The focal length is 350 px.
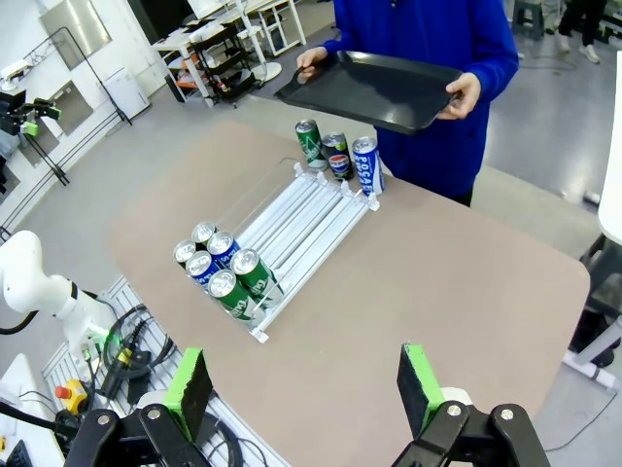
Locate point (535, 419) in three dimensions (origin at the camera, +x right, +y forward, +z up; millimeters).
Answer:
(921, 1114, -727)

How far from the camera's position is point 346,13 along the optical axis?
789 mm

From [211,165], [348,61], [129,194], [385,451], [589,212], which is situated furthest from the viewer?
[129,194]

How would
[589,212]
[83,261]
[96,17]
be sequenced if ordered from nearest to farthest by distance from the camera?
[589,212] < [83,261] < [96,17]

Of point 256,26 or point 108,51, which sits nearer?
point 256,26

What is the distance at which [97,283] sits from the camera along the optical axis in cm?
215.6

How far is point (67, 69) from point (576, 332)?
4.85 m

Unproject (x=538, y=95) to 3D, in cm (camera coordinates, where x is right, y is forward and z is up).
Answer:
(175.5, 216.7, 113.3)

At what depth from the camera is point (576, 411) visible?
1.06 metres

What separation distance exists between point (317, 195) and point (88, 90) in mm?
3874

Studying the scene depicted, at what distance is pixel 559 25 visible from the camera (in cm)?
264.0

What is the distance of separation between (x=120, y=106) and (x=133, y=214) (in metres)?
3.21

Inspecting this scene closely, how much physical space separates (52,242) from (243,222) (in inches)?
113.49

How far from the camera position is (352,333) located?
60.6 cm

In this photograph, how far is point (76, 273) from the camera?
7.533 ft

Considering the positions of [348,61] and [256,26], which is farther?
[256,26]

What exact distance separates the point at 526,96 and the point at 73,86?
445.2 centimetres

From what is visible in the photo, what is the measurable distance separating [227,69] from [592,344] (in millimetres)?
3467

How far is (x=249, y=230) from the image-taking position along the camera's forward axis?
31.87 inches

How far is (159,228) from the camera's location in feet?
3.03

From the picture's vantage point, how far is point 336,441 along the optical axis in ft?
1.65

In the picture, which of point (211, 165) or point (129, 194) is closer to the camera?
point (211, 165)

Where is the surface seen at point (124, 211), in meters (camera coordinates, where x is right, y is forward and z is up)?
(-0.601, 1.027, 0.100)
